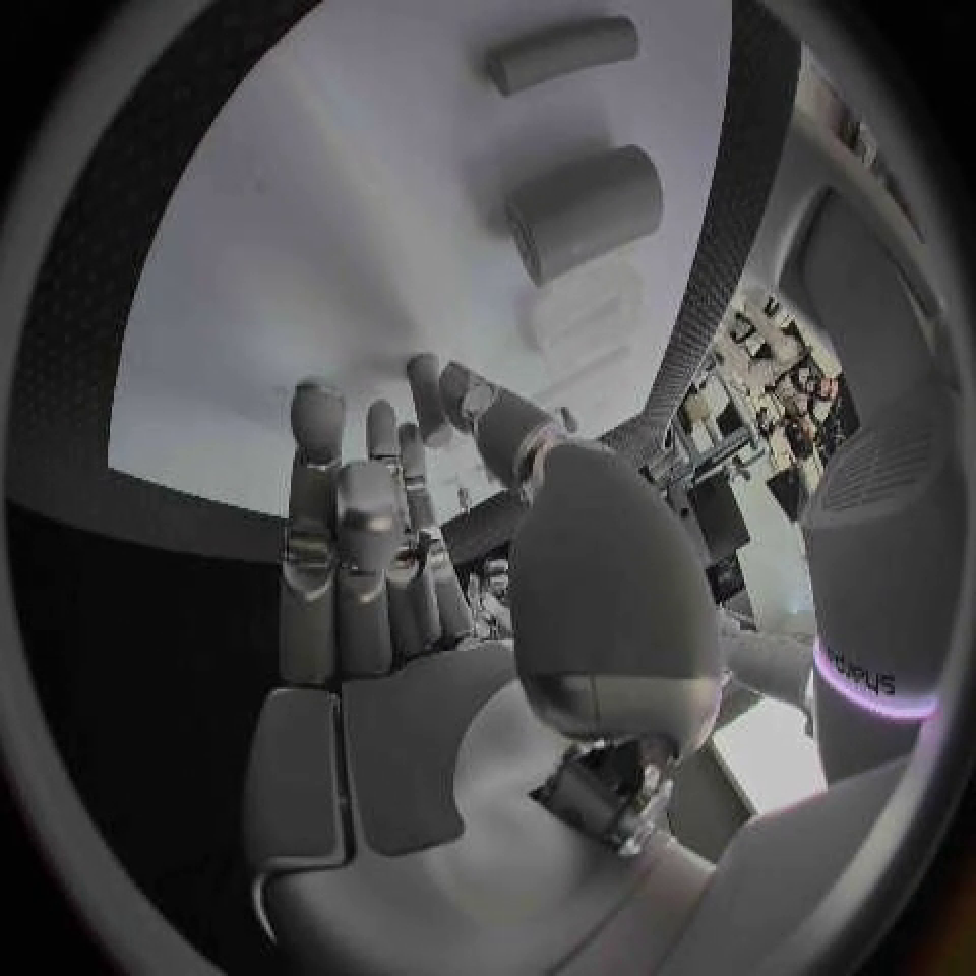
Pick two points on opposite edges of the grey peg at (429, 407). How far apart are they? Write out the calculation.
Physical span: about 4.3 cm
Edge pixels: (420, 354), (437, 446)
Span in the image = sqrt((437 - 420)^2 + (446 - 354)^2) = 94 px
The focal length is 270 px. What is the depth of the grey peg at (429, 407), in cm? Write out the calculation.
Depth = focal length * physical span / span in the image = 270 * 4.3 / 94 = 12.4 cm
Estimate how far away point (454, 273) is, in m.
0.11
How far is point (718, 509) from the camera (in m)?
1.03
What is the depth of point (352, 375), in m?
0.13
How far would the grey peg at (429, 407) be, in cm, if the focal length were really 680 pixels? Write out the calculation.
Depth = focal length * physical span / span in the image = 680 * 4.3 / 94 = 31.1 cm
